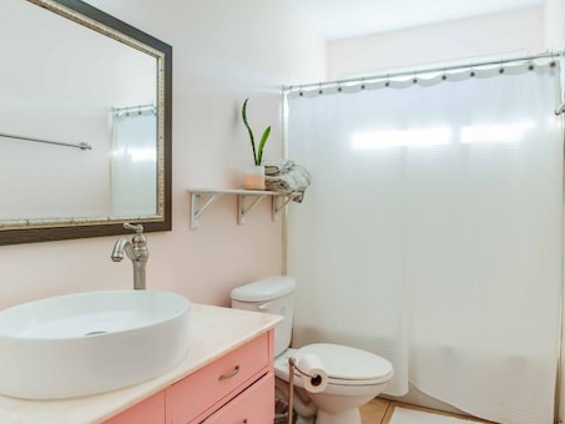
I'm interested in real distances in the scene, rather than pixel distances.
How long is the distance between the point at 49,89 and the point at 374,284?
1780 mm

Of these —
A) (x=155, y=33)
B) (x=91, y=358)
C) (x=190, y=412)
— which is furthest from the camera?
(x=155, y=33)

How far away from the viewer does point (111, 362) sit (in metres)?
0.80

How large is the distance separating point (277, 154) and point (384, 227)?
0.79m

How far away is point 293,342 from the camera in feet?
7.83

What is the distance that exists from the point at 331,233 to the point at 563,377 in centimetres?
136

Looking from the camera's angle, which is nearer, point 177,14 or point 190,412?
point 190,412

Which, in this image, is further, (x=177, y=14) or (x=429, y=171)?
(x=429, y=171)

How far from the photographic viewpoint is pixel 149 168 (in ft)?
4.65

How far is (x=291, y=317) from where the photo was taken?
203 centimetres

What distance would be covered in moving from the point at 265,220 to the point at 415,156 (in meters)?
0.93

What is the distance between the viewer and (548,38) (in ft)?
7.02

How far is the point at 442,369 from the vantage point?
6.77ft

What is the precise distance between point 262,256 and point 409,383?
1124 mm

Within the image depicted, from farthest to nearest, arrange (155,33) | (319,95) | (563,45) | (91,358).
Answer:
(319,95)
(563,45)
(155,33)
(91,358)

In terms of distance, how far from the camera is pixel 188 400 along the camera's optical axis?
942 mm

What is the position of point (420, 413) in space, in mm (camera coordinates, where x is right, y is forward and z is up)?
(774, 2094, -1120)

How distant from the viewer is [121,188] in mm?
1332

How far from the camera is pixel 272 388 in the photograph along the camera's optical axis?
129 cm

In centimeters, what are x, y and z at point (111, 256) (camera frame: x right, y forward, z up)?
(-51, 118, -13)

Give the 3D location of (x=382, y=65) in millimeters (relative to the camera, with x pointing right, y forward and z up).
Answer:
(748, 2775, 1094)

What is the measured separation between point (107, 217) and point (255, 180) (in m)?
0.77

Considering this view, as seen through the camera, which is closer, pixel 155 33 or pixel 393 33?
pixel 155 33
